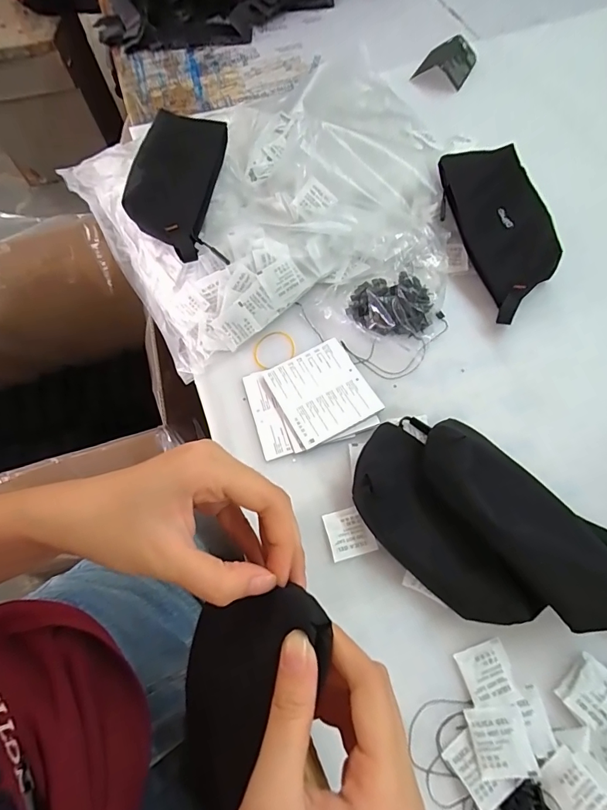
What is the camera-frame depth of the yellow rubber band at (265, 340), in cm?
47.7
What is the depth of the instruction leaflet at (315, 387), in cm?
44.4
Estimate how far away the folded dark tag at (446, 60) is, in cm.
68.7
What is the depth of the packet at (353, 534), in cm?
38.1
